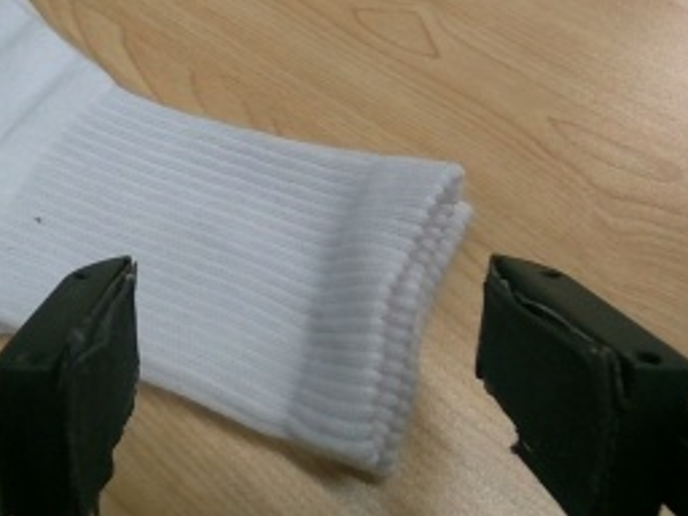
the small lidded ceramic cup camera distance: not in the image
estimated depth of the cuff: 13 centimetres
